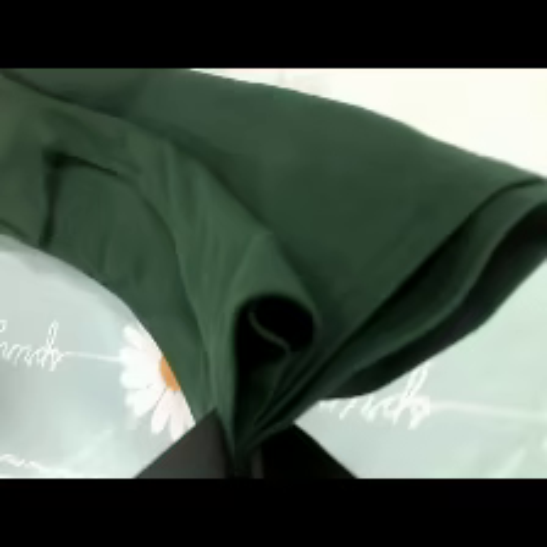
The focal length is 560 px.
Q: i need the depth for point (135,394)
Answer in cm. Return JSON.
A: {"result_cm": 48}
Q: Let me know the depth of point (59,357). Answer in cm. Return JSON.
A: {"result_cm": 51}
Q: Find the distance between point (18,455) and point (438,108). Answer in cm. Return JSON.
A: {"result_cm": 47}
Q: Report the depth value at point (482,355). Answer in cm. Return JSON.
A: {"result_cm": 35}
